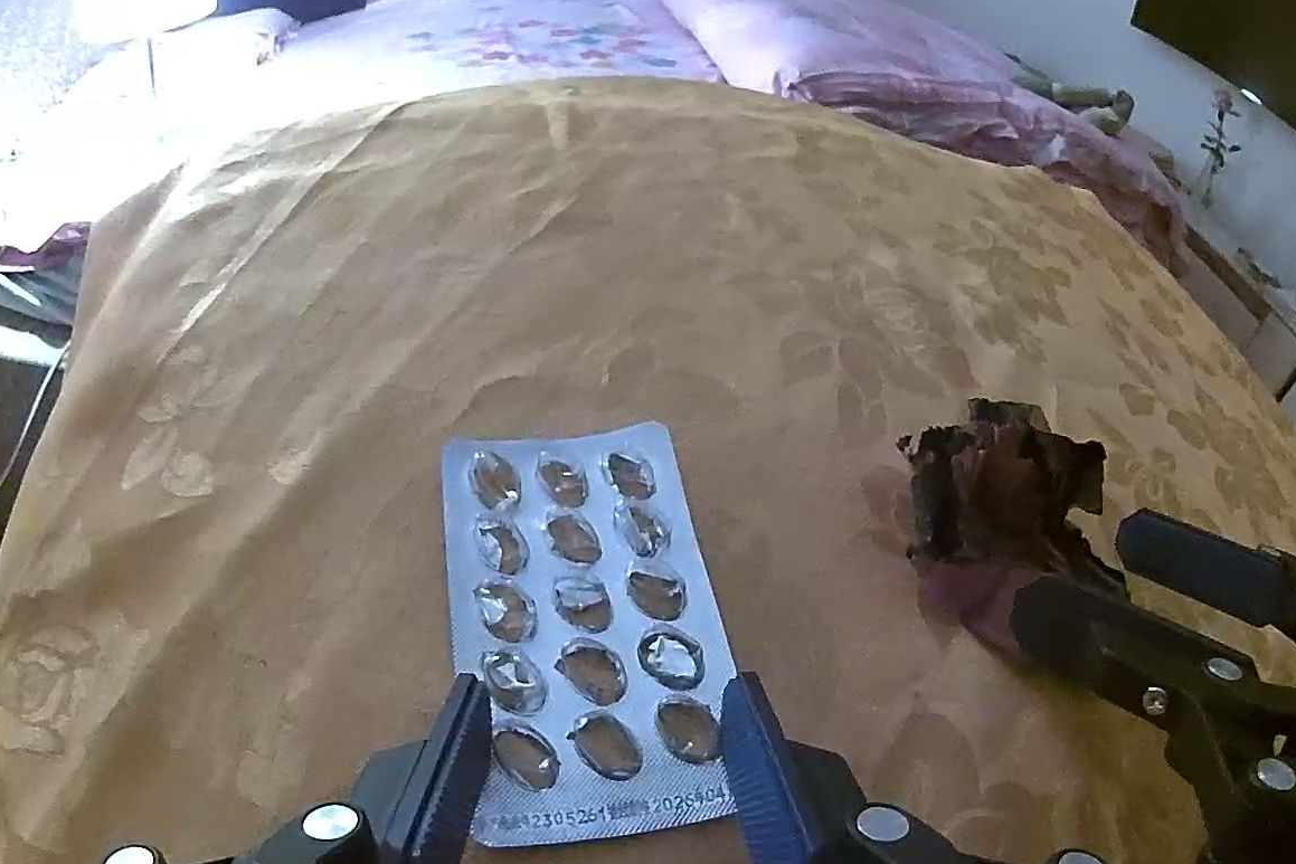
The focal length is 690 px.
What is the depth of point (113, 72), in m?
0.74
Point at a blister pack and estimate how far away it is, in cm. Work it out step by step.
Location: (586, 613)
Edges: (451, 647), (720, 618)
Size in pixels = sqrt((720 - 451)**2 + (647 - 618)**2) = 271 px
Real size ~ 5.7 cm
Depth = focal length * real size / size in pixels = 690 * 5.7 / 271 = 14.5 cm
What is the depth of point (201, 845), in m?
0.10
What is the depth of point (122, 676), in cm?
12.1
